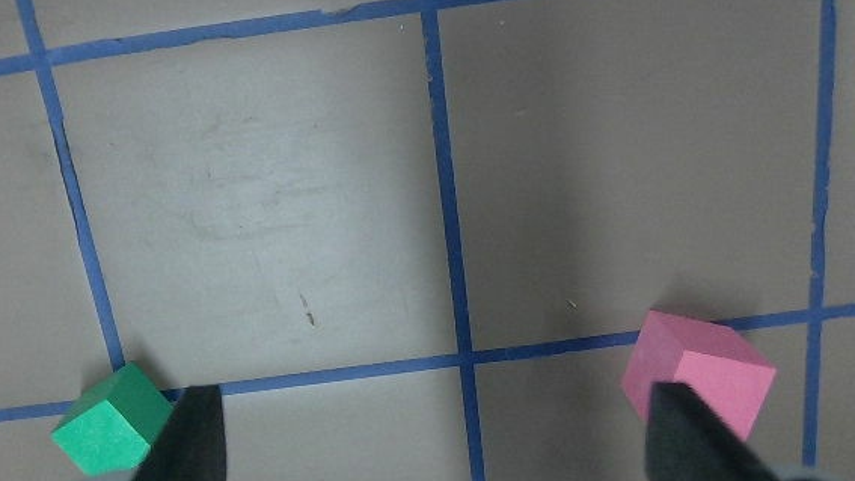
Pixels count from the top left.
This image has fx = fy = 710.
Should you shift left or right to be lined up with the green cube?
left
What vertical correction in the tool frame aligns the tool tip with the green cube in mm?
down 142 mm
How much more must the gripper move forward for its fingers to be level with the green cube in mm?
256 mm
